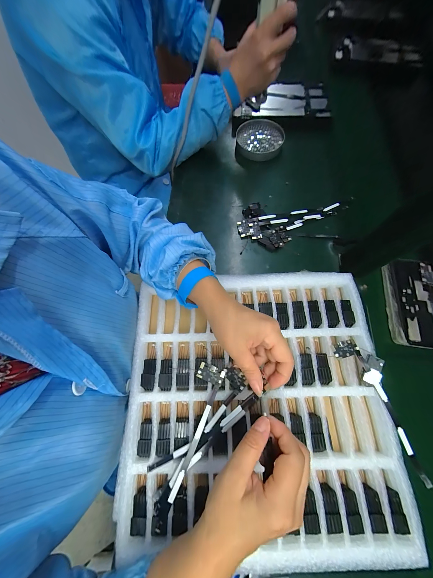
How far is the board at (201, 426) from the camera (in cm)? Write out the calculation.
Endpoints: (214, 366), (169, 503)
Actual size ≈ 18.3 cm
Size in pixels = √((214 − 169)² + (503 − 366)²) = 144 px
Focal length ≈ 200 px
Distance = focal length × actual size ÷ size in pixels = 200 × 18.3 ÷ 144 = 25.4 cm
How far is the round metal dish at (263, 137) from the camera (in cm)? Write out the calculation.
Endpoints: (235, 139), (284, 139)
Actual size ≈ 12.3 cm
Size in pixels = 284 − 235 = 49 px
Distance = focal length × actual size ÷ size in pixels = 200 × 12.3 ÷ 49 = 50.2 cm
